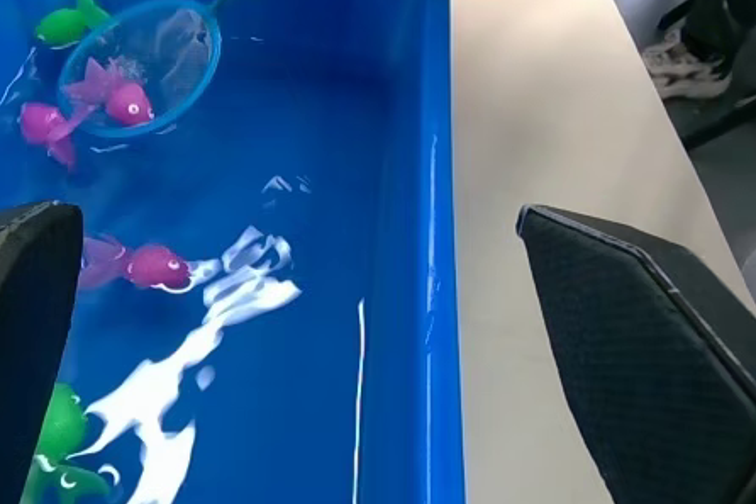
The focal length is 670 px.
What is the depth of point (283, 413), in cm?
20.2
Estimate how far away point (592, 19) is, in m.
0.39
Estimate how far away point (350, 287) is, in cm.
22.8
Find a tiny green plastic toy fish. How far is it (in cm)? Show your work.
Position in the image: (65, 26)
Edge pixels: (43, 41), (94, 2)
Span in the image = sqrt((94 - 43)^2 + (41 - 2)^2) = 64 px
Real span ≈ 2.7 cm
Depth = focal length * real span / span in the image = 670 * 2.7 / 64 = 28.3 cm
